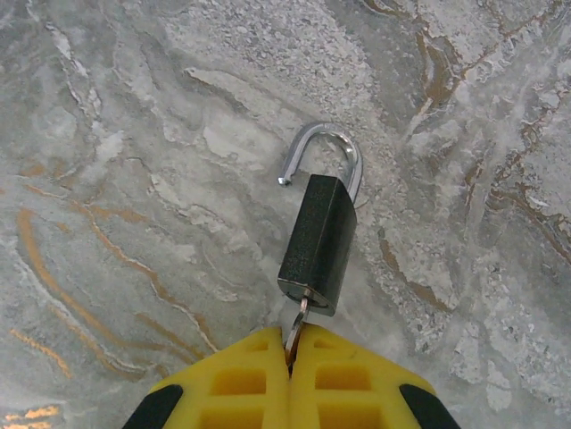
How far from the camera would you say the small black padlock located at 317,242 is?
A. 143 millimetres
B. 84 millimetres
B.
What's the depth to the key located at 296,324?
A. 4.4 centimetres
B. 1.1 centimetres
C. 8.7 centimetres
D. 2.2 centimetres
C.
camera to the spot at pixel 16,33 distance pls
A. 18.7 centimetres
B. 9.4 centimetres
B.
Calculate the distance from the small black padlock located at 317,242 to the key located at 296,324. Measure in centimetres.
2.2 centimetres
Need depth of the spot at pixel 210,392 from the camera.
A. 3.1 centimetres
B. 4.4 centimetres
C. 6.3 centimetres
C.
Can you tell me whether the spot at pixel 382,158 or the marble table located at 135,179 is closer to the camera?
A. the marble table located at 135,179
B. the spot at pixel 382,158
A.
